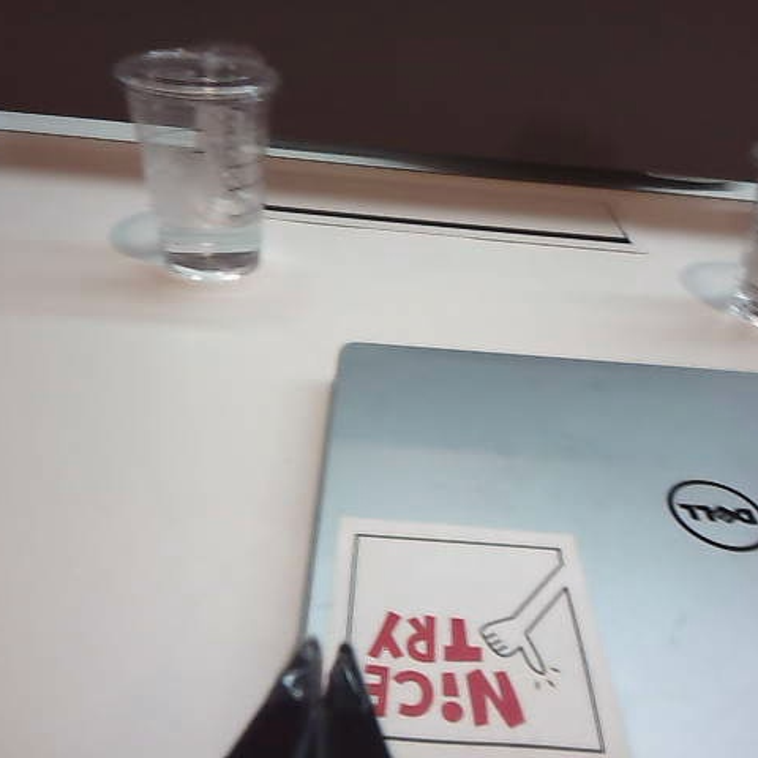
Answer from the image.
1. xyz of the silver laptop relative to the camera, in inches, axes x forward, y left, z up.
12.0, -5.4, -1.9
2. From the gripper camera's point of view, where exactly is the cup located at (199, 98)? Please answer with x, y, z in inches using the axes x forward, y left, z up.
15.8, 4.3, 6.2
